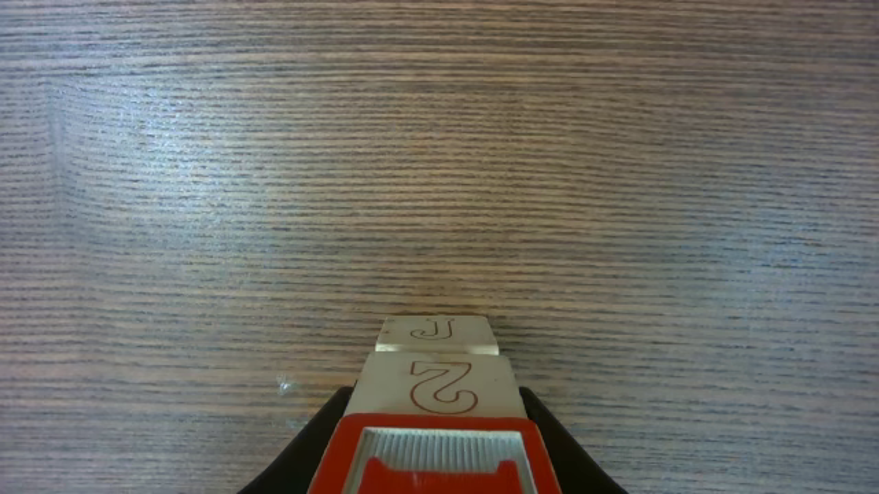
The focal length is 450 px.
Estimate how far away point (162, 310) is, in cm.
13.7
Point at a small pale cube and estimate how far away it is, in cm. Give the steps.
Location: (453, 384)
Edges: (358, 382), (517, 386)
Size in pixels = √((517 - 358)² + (386 - 382)²) = 159 px
Actual size ≈ 3.1 cm
Depth = focal length · actual size / size in pixels = 450 · 3.1 / 159 = 8.8 cm
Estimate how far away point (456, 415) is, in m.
0.076
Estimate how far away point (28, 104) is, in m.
0.131
